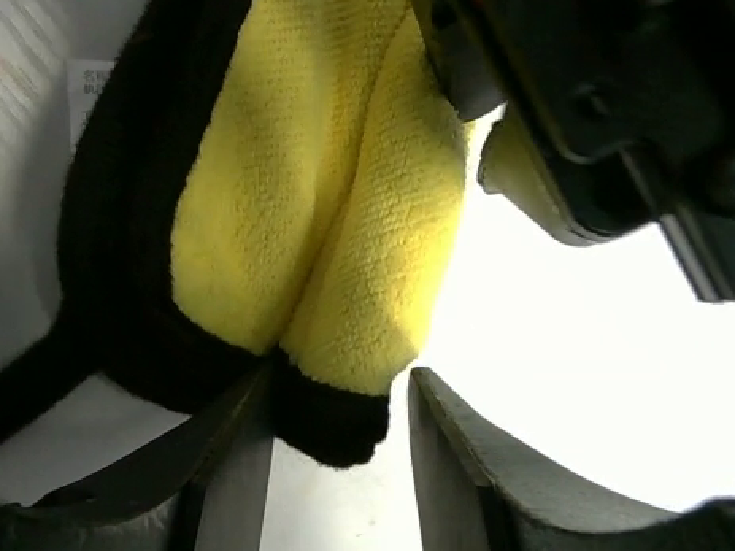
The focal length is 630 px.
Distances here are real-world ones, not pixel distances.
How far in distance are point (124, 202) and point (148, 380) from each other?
38 millimetres

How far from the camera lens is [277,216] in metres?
0.12

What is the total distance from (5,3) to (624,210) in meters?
0.10

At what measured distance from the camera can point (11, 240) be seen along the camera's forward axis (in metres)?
0.11

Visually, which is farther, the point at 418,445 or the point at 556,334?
the point at 556,334

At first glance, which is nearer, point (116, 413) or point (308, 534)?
point (116, 413)

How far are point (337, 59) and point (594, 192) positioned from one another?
2.90 inches

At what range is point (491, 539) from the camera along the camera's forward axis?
6.3 cm

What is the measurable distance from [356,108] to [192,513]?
0.09 m

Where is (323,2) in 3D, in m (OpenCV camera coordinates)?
(-0.009, -0.052, 0.122)

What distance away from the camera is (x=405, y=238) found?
0.13m

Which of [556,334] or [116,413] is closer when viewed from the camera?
[116,413]

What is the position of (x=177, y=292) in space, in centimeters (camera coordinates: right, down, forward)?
(-3.7, 0.3, 11.9)

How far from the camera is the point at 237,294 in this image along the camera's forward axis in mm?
126

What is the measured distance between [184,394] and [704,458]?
0.38m

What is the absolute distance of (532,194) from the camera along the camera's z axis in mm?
90

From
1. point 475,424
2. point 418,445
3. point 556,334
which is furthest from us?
point 556,334

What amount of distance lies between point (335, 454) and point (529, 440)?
13.8 cm

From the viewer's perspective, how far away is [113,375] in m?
0.13

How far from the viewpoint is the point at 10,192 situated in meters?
0.11

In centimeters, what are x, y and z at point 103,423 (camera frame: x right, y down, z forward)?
(-5.7, 3.2, 13.2)

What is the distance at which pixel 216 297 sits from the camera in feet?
0.41

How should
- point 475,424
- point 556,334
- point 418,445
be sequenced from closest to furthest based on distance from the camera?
1. point 475,424
2. point 418,445
3. point 556,334
